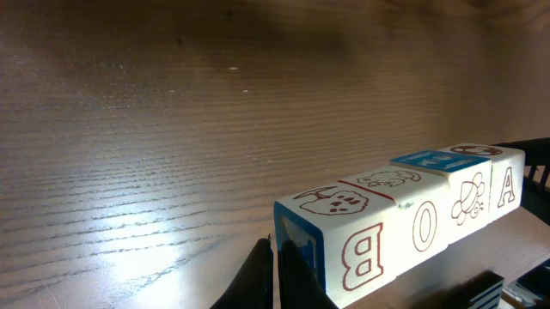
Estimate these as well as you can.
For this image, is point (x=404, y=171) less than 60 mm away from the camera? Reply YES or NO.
NO.
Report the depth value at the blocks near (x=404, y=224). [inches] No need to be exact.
4 in.
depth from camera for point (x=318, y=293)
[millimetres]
Roughly 60 mm.
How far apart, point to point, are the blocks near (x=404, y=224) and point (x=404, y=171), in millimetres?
Roughly 33 mm.
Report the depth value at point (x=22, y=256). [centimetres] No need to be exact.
Roughly 16 cm.
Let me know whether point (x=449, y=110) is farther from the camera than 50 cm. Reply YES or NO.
NO.
